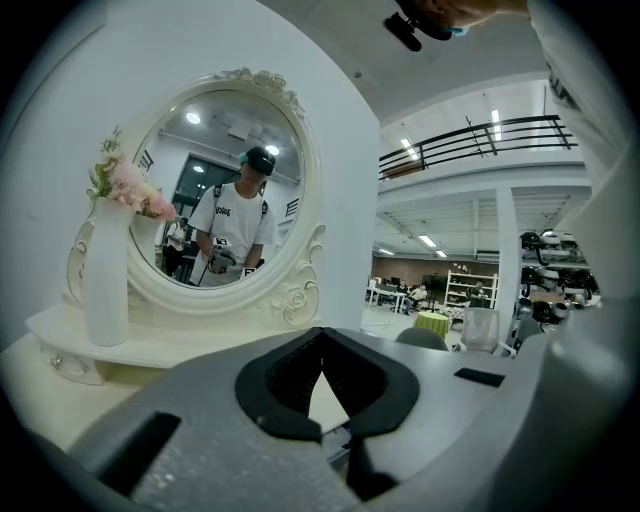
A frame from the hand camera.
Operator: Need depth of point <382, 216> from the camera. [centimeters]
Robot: Its depth is about 343 centimeters.
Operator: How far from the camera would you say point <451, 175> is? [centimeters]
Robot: 167 centimeters from the camera.
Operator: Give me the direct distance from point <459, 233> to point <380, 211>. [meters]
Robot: About 2.49 meters.
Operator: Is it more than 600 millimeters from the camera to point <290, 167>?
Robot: no
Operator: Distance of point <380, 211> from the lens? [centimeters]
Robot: Point <380, 211> sits about 311 centimeters away.
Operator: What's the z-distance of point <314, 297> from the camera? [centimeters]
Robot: It's 44 centimeters away.
